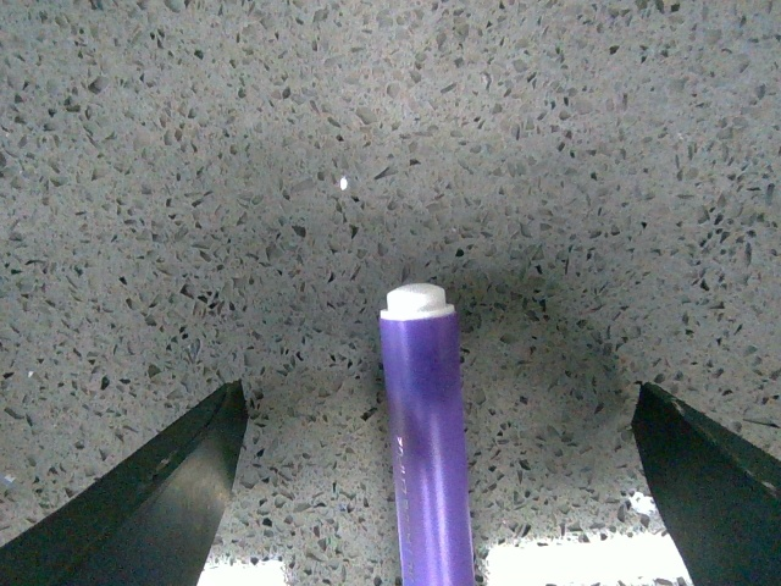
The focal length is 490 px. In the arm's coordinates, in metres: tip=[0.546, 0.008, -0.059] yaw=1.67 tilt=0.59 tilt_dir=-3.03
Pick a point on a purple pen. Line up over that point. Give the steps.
Purple pen: pixel (419, 324)
Spot straight below the gripper: (433, 402)
Gap right in the picture ≈ -0.004 m
Gap up in the picture ≈ 0.017 m
Picture right, in the arm's axes = (cos(yaw), sin(yaw)) = (cos(1.67), sin(1.67)) = (-0.099, 0.995)
Picture up, in the arm's axes = (-sin(yaw), cos(yaw)) = (-0.995, -0.099)
Move = gap right × picture right + gap up × picture up = -0.004 × (-0.099, 0.995) + 0.017 × (-0.995, -0.099) = (-0.017, -0.006) m
New position = tip + move = (0.546, 0.008) + (-0.017, -0.006) = (0.529, 0.002) m
Length of the move = √((-0.017)² + (-0.006)²) = 0.018 m
Lined up before the move (within 0.02 m)? 0.018 < 0.02, so yes
